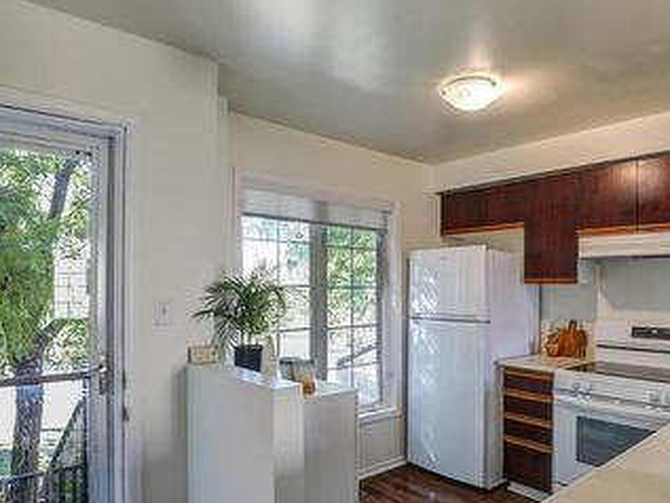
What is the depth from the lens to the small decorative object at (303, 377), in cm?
216.6
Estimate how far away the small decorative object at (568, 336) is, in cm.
353.7
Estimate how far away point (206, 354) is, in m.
2.199
